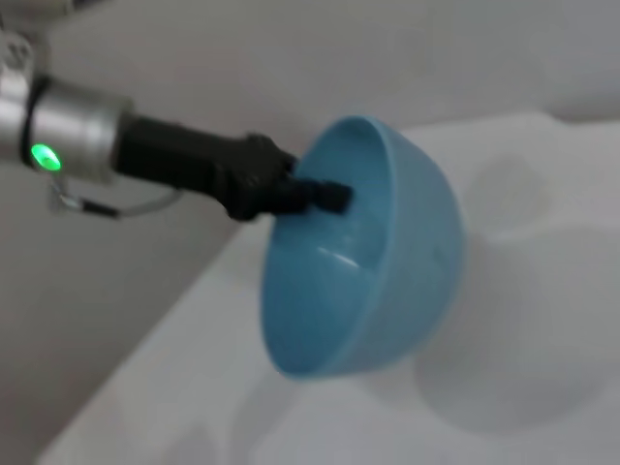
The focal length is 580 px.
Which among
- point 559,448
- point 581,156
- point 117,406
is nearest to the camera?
point 559,448

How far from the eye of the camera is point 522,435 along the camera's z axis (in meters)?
0.304

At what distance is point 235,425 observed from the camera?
1.535 feet

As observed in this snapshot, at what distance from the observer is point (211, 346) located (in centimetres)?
58.4

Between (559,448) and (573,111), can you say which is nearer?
(559,448)

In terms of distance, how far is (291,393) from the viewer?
45.1cm

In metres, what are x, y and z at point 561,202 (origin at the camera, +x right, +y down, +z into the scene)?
(0.169, -0.021, 0.408)

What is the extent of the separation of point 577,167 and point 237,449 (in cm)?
32.5

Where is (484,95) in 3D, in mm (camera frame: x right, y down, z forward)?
(157, -129, 551)

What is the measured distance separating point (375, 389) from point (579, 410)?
0.137 m

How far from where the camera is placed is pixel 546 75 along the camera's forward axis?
1.587ft

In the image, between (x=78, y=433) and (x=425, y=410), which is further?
(x=78, y=433)

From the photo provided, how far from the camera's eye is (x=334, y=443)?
0.384 meters

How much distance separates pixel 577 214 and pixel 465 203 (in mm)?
104

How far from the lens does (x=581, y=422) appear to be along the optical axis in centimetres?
29.0

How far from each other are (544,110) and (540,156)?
6.9 cm

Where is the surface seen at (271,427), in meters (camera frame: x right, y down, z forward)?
(-0.033, 0.144, 0.437)

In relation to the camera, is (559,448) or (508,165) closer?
(559,448)

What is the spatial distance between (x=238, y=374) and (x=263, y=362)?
0.028 meters

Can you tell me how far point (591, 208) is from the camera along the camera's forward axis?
0.386 m

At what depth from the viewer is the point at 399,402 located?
0.373m

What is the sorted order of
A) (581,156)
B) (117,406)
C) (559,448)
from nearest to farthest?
1. (559,448)
2. (581,156)
3. (117,406)

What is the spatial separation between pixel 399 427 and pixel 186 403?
0.250 m
